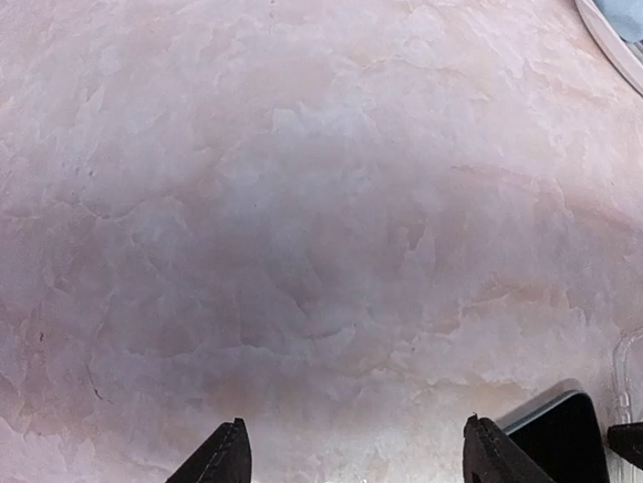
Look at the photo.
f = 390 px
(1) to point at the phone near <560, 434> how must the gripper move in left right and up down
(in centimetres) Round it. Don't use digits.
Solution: Right eleven centimetres and down seven centimetres
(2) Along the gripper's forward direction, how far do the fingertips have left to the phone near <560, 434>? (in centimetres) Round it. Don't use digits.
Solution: Four centimetres
